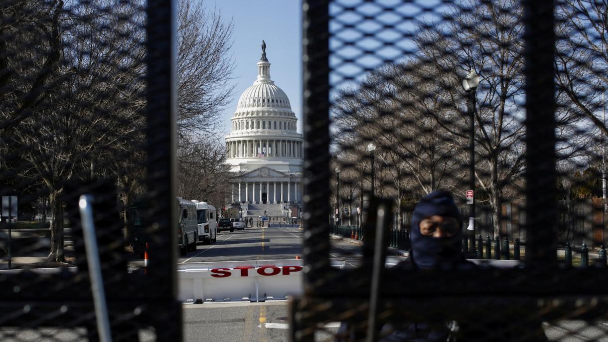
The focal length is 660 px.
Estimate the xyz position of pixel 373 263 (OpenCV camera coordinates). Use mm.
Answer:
(167, 225, 1590)

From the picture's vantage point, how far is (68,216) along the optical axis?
1.91 meters

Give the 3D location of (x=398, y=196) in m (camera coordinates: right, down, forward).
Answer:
(0.37, 0.10, 2.57)

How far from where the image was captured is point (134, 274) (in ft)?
5.71

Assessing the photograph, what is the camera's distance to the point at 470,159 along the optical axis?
245cm

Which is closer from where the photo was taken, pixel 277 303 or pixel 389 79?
pixel 389 79

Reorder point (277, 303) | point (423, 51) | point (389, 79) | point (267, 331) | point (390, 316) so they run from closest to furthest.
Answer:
point (390, 316) → point (389, 79) → point (423, 51) → point (267, 331) → point (277, 303)

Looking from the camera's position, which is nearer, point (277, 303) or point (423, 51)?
point (423, 51)

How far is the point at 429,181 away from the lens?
2699 mm

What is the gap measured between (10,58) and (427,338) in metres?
2.03

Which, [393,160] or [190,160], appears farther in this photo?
[190,160]

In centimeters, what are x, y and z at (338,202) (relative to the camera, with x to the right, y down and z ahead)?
(12, 11, 234)

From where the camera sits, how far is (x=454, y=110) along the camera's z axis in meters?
2.49

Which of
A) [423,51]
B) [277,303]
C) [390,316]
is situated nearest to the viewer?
[390,316]

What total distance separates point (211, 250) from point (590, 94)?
1497 inches

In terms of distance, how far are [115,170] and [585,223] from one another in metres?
1.82

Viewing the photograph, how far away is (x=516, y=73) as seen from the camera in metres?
2.18

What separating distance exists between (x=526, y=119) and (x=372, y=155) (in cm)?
63

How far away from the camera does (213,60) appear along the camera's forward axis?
2845cm

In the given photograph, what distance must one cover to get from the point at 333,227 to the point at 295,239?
53857mm

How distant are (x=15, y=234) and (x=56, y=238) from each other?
0.56 m

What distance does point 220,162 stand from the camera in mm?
64188

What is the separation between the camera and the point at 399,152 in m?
2.22
